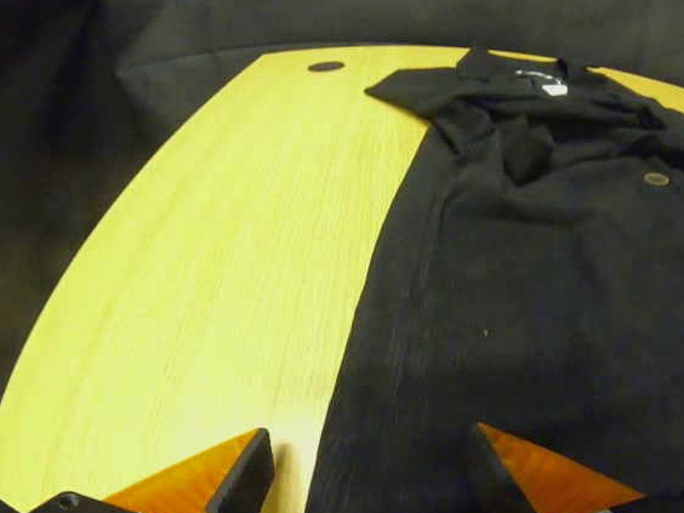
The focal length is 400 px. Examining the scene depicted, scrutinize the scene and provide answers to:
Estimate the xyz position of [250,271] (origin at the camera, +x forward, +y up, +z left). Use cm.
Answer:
(19.7, -0.8, 4.8)

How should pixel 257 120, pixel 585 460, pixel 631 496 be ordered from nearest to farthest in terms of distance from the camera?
pixel 631 496
pixel 585 460
pixel 257 120

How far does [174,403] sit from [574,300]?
0.191 meters

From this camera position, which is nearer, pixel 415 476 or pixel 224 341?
pixel 415 476

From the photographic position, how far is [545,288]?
16.5cm

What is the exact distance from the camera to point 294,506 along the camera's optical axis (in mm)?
112

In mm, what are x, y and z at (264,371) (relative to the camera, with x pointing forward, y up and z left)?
(154, -55, 33)

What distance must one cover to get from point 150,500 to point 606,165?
12.82 inches

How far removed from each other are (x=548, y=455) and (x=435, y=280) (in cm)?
10.4

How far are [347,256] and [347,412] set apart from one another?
0.302 ft

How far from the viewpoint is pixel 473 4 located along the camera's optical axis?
530 mm

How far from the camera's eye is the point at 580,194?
0.209 meters

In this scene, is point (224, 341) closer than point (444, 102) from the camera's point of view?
Yes

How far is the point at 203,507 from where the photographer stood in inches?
3.03

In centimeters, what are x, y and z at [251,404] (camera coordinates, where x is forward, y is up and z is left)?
(14.3, -6.8, 3.8)

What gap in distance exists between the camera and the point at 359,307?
172 mm

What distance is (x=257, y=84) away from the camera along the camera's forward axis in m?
0.421

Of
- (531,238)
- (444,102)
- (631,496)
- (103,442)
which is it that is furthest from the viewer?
(444,102)

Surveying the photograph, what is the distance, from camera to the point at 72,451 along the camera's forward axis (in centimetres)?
12.4

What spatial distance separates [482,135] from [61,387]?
0.318 meters

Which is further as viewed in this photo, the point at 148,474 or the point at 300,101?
the point at 300,101

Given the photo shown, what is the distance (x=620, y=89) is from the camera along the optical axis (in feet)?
1.015

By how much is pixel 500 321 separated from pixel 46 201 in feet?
2.169
